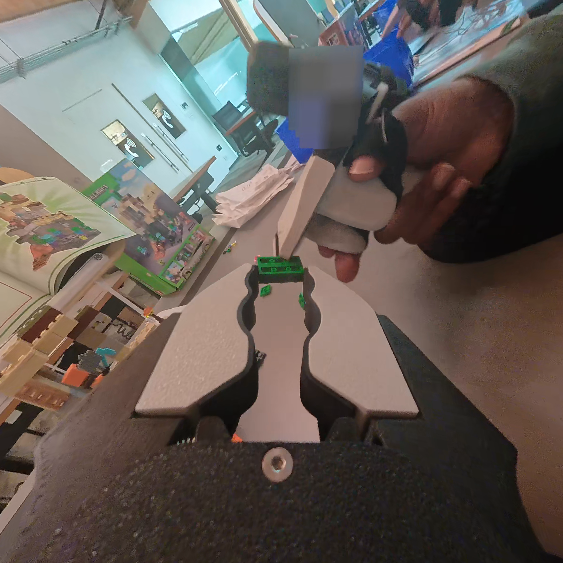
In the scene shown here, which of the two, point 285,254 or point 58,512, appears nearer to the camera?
point 58,512

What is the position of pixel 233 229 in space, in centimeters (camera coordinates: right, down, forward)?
(-12.3, -13.3, 66.5)

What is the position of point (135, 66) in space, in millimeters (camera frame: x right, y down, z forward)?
(-2681, -3941, 4837)

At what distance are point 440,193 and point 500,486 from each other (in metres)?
0.166

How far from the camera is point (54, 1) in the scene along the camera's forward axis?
3574 millimetres

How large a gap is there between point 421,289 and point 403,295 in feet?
0.049

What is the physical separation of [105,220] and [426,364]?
53.2cm

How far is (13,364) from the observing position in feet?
0.663

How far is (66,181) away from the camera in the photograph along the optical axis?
4.149 metres

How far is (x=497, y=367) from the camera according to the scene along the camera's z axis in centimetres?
15.5

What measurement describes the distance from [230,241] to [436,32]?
69.4 cm

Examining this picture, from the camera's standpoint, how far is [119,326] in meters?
1.544

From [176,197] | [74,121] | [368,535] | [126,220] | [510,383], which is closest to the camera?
[368,535]

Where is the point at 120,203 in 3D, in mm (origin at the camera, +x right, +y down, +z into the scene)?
(-348, -168, 562)

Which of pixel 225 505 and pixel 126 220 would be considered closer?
pixel 225 505

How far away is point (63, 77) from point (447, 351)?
19.870 feet

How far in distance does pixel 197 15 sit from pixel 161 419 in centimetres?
727.6

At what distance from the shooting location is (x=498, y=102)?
0.542ft

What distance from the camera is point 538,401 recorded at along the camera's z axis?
135 mm

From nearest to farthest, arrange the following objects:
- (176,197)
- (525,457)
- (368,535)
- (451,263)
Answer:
(368,535) < (525,457) < (451,263) < (176,197)

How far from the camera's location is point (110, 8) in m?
4.321

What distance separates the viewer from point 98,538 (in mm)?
39

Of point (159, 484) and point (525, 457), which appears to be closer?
point (159, 484)
